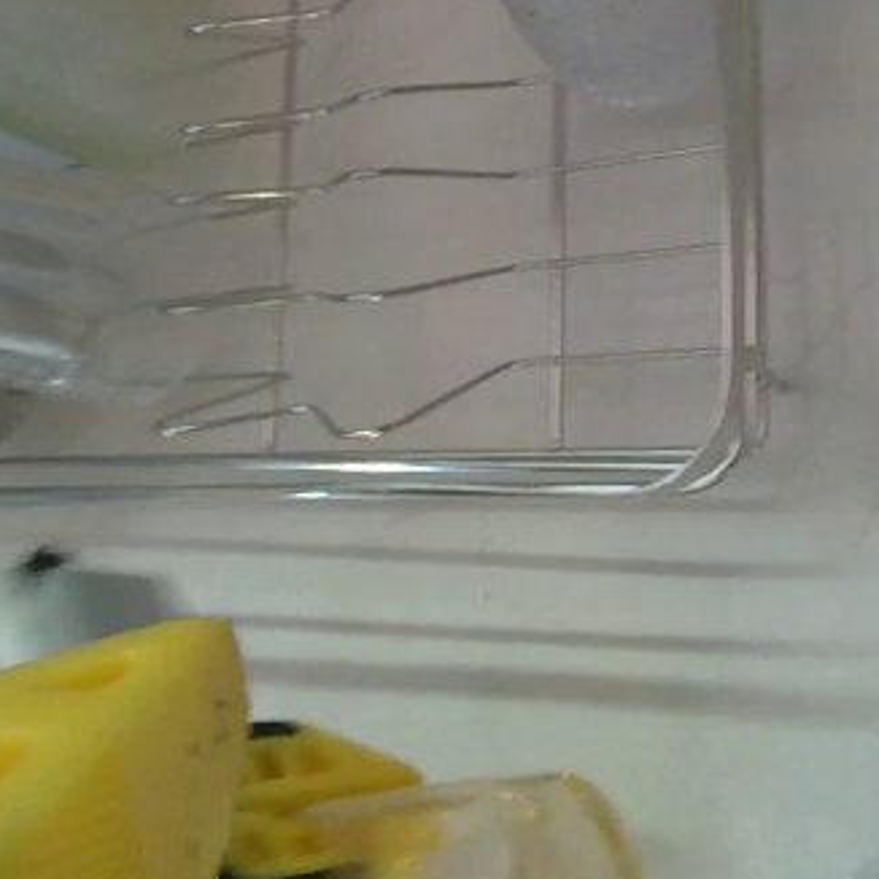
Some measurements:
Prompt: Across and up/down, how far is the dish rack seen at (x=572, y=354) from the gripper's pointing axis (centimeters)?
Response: It's 1.0 cm to the left and 10.0 cm down.

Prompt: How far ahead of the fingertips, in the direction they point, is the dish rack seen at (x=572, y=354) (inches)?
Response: 9.0 in more.

